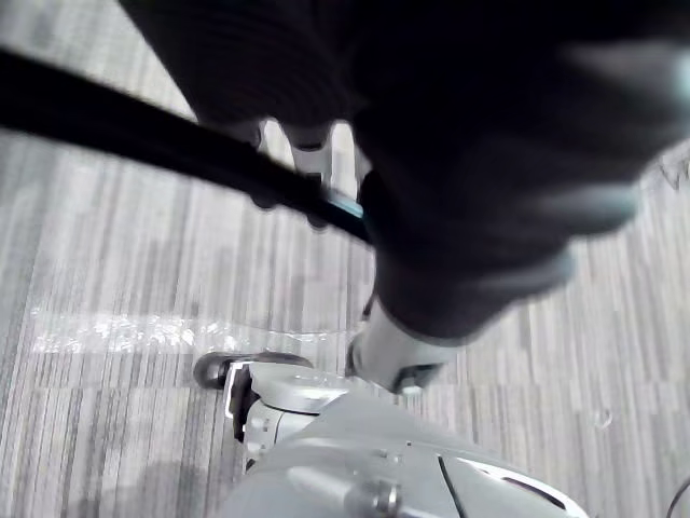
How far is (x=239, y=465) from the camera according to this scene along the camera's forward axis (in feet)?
1.813

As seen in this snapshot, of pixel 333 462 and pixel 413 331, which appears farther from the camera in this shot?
pixel 333 462

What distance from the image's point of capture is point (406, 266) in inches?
3.31

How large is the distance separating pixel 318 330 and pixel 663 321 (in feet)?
3.570

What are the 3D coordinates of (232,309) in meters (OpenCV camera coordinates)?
(-0.213, 0.067, 0.579)

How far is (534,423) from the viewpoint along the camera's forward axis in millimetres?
774

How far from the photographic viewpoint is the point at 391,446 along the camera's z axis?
0.214m

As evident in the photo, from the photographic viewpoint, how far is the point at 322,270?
0.650m

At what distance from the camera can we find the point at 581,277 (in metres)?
0.902

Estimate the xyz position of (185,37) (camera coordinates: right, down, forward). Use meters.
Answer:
(-0.033, -0.047, 0.065)

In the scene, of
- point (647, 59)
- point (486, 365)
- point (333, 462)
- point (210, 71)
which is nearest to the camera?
point (647, 59)

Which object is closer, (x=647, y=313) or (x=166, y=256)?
(x=166, y=256)

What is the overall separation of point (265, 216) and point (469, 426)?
2.024ft

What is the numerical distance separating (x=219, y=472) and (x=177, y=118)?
0.592m

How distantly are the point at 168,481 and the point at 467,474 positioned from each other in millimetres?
526

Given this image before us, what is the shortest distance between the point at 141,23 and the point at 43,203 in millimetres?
636

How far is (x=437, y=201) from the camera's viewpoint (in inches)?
2.65

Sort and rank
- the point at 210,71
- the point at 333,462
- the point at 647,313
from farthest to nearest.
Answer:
the point at 647,313
the point at 333,462
the point at 210,71

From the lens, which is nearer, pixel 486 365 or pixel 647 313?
pixel 486 365

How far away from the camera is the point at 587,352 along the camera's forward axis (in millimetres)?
869

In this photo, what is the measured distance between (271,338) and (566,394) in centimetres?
74.5

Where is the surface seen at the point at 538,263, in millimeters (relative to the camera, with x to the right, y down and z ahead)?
(44, -2, 78)

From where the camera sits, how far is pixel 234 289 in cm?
58.6
